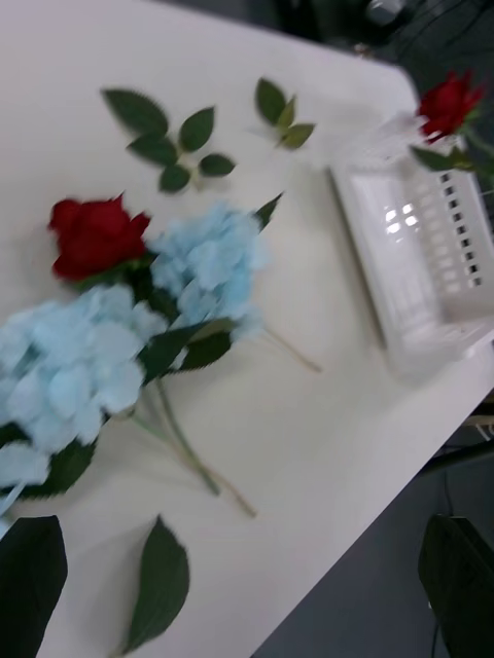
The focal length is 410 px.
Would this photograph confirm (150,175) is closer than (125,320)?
No

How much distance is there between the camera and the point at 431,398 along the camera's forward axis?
2.330 ft

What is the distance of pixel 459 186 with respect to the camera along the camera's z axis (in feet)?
2.375

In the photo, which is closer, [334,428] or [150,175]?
[150,175]

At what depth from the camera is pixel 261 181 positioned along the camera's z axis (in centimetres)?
54.3

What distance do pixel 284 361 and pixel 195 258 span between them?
0.727 ft

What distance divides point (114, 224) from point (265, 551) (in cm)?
37.2

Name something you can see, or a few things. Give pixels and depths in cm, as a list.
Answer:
- red flower [448, 103]: 55.1 cm

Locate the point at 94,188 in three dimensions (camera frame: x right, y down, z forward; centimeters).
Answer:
(-14.8, -13.8, 39.3)

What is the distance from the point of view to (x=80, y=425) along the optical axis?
0.252m

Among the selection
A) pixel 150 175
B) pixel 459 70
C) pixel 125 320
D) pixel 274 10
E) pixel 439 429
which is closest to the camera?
pixel 125 320

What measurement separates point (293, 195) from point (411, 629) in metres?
2.023

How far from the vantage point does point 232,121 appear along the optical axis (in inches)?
20.81

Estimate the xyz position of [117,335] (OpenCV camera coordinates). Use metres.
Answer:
(-0.082, 0.004, 0.260)

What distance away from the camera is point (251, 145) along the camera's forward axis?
543 millimetres

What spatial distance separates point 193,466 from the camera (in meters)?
0.407

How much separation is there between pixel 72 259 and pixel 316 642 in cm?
166.5

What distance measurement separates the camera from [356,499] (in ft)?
1.791
